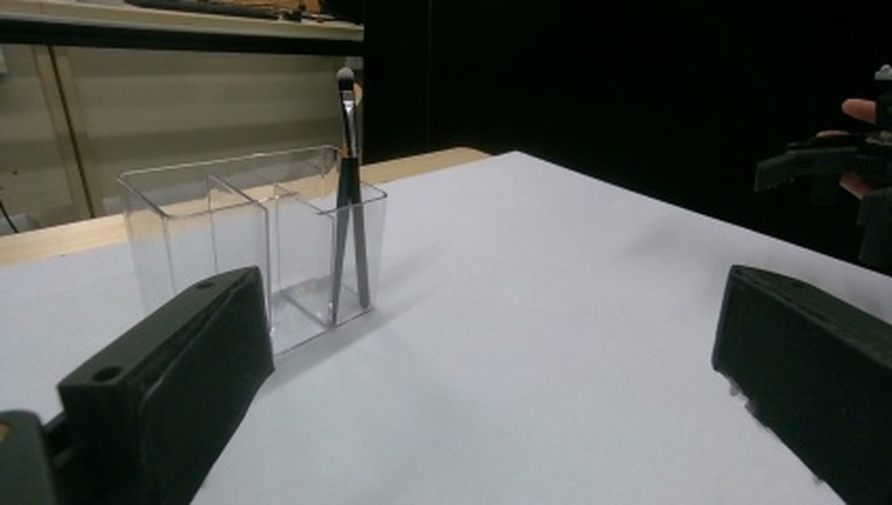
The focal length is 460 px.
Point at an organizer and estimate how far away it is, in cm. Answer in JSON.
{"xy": [221, 215], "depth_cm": 20.4}
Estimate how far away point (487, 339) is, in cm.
31.2
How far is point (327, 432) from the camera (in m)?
0.23
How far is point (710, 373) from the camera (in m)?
0.32
